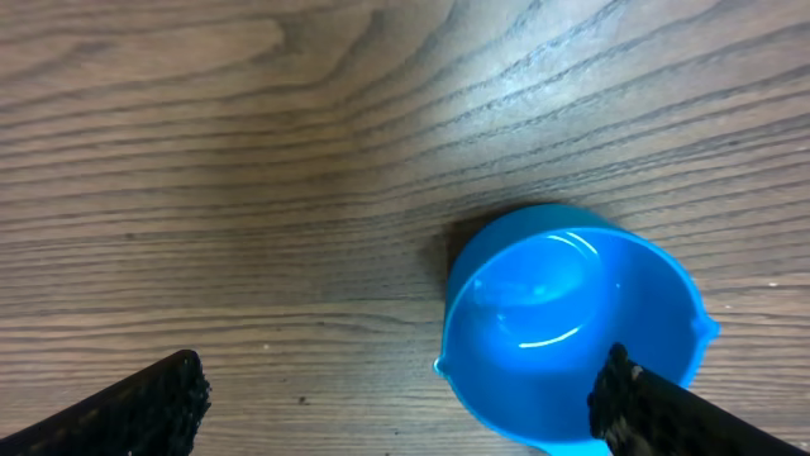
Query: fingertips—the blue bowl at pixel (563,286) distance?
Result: It's 111mm.
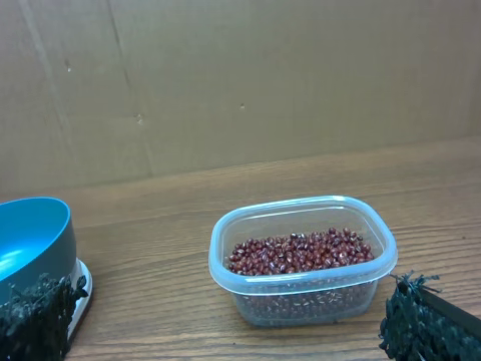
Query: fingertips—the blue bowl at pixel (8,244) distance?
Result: It's 384mm.
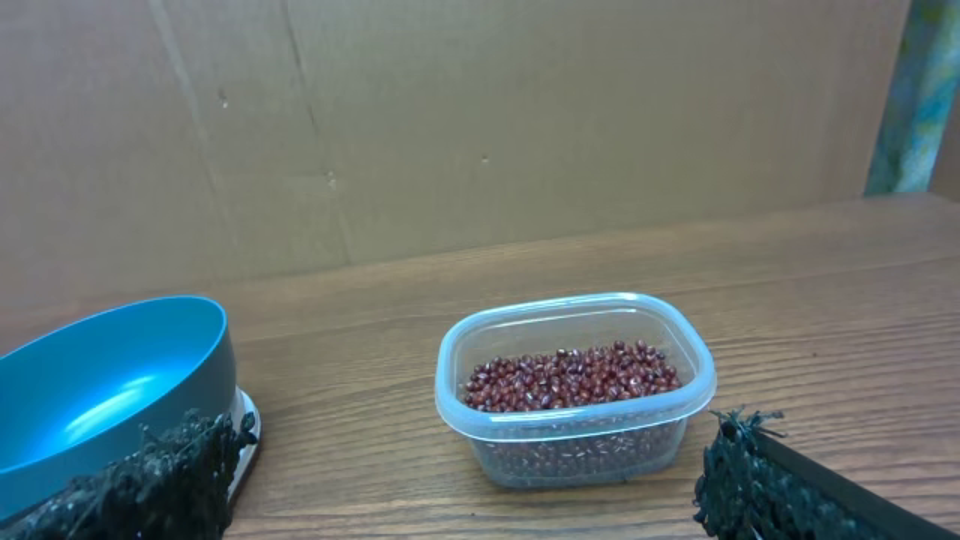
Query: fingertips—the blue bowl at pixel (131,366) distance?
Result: It's 386mm.
